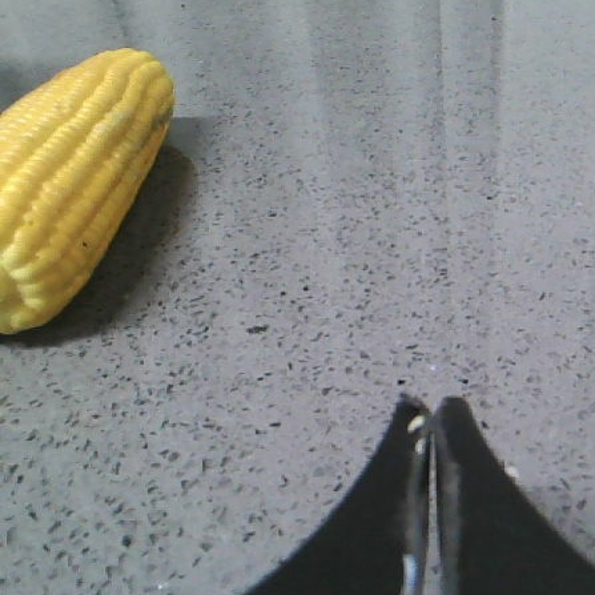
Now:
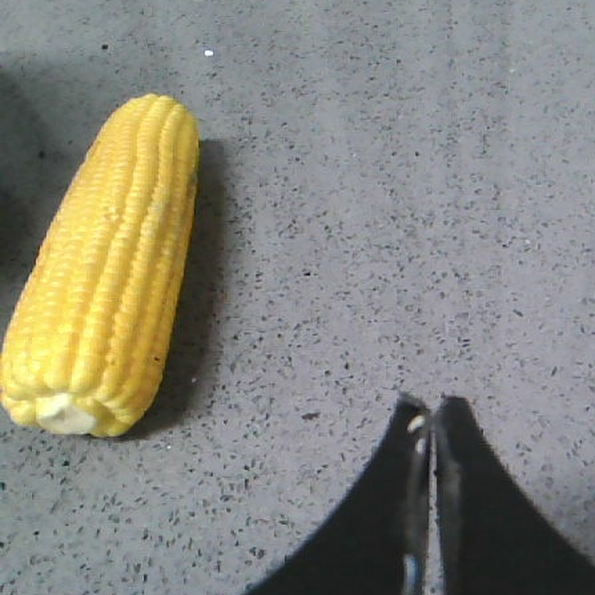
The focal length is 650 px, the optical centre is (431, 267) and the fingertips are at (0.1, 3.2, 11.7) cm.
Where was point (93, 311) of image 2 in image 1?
[20, 172]
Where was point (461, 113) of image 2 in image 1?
[447, 105]
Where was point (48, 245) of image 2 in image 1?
out of view
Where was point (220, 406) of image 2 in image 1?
[152, 319]
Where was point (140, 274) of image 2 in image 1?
[82, 161]
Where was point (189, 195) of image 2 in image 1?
[155, 129]
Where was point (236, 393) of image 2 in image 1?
[173, 308]
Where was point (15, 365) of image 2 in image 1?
out of view
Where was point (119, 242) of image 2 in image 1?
[65, 128]
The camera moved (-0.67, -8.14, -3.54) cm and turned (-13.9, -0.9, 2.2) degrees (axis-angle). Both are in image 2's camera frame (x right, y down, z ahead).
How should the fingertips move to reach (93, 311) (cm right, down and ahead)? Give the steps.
Same point in image 1: (20, 172)
Lens distortion: small
With the camera's turn undone = (20, 172) rotated by (13.9, 0.9, -2.2) degrees = (1, 21)
Parallax in y = 21 - 311 = -290 px
Pixels from centre = 21 - 267 = -246 px
Depth = (focal length · move down - pixels from centre · move ahead) / parallax = (650 · (-8.14) - (-246) · (-3.54)) / (-290) = (-5291 - 870.84) / (-290) = -6161.84 / (-290) = 21.2 cm
Right of the camera = (x - centre x) · depth / focal length = (93 - 431) · 21.2 / 650 = -11.0 cm
Down from the camera = (y - centre y) · depth / focal length = (311 - 267) · 21.2 / 650 = 1.4 cm
Offset = (right, down, depth) - fingertips = (-11.0, 1.4, 21.2) - (0.1, 3.2, 11.7) = (-11.1, -1.8, 9.5) cm
Between the fingers? no
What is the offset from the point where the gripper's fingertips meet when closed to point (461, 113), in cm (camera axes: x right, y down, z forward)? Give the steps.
Same point in image 1: (447, 105)
Lens distortion: small
With the camera's turn undone = (447, 105) rotated by (13.9, 0.9, -2.2) degrees = (449, -78)
Parallax in y = -78 - 113 = -191 px
Pixels from centre = -78 - 267 = -345 px
Depth = (focal length · move down - pixels from centre · move ahead) / parallax = (650 · (-8.14) - (-345) · (-3.54)) / (-191) = (-5291 - 1221.3) / (-191) = -6512.3 / (-191) = 34.1 cm
Right of the camera = (x - centre x) · depth / focal length = (461 - 431) · 34.1 / 650 = 1.6 cm
Down from the camera = (y - centre y) · depth / focal length = (113 - 267) · 34.1 / 650 = -8.1 cm
Offset = (right, down, depth) - fingertips = (1.6, -8.1, 34.1) - (0.1, 3.2, 11.7) = (1.5, -11.3, 22.4) cm
Between the fingers? no
